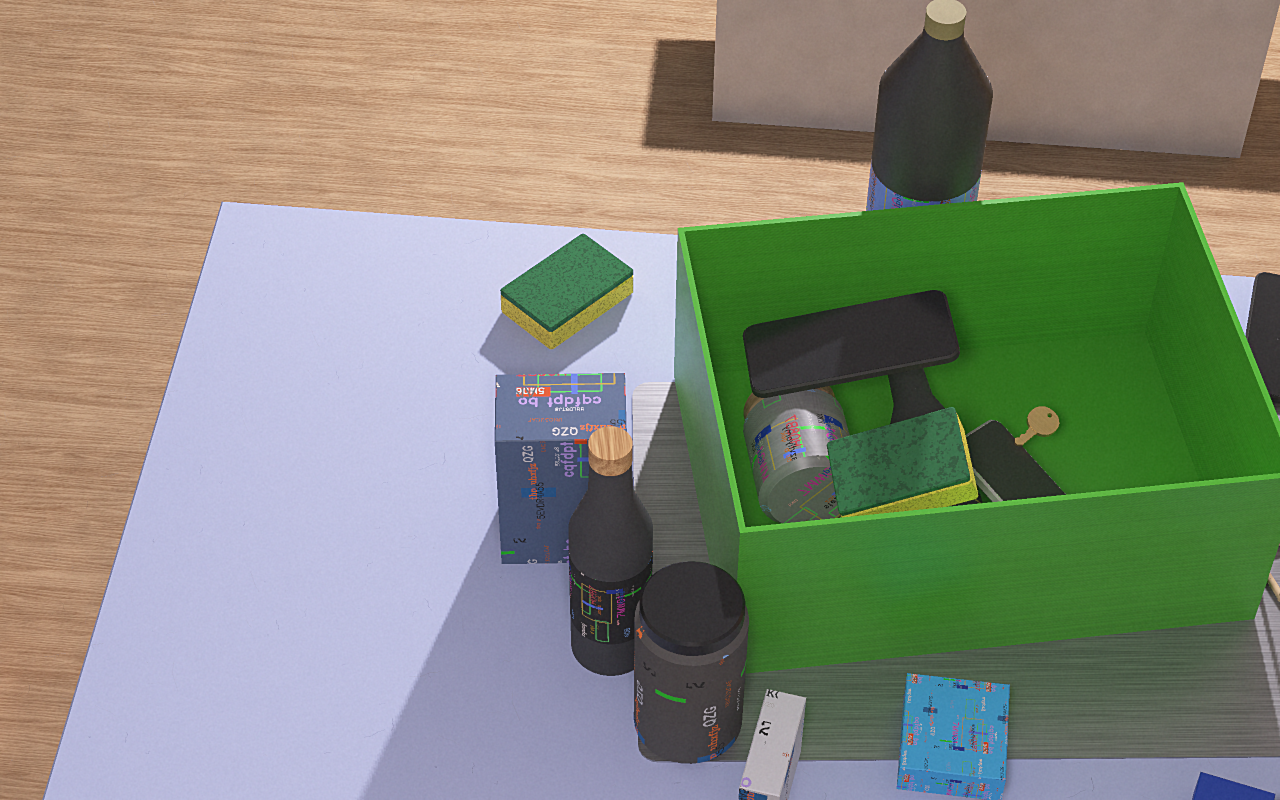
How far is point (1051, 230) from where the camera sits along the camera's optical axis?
1934mm

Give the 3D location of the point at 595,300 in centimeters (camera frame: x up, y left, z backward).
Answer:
(8.3, 3.7, -203.4)

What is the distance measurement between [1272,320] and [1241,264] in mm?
1390

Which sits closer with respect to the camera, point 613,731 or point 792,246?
point 613,731

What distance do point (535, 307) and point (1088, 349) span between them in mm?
459

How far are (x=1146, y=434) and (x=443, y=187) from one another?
169.7cm

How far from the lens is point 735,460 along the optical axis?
6.389 feet

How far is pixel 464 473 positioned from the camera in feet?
6.373

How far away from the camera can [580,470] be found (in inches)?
70.87

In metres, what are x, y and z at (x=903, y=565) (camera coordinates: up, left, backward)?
(-0.117, -0.187, -1.741)

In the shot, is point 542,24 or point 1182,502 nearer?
point 1182,502

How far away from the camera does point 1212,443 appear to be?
189.6 centimetres

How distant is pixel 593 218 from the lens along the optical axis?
3.446 metres

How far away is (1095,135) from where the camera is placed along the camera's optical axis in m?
3.526

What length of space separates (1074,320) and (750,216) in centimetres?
145.9

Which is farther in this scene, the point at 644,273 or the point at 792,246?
the point at 644,273

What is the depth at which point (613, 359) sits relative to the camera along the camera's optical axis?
202.4 cm
